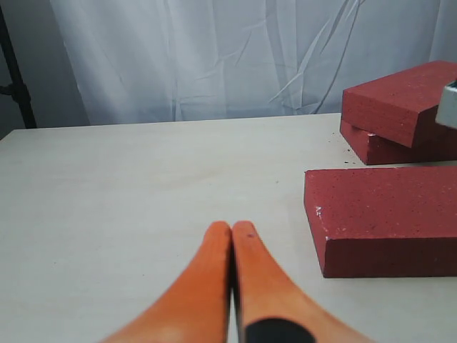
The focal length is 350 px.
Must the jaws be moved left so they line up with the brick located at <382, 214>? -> no
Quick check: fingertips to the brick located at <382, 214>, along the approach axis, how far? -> 20.0 cm
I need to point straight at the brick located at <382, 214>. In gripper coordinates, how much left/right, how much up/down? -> right by 14.8 cm; down by 10.2 cm
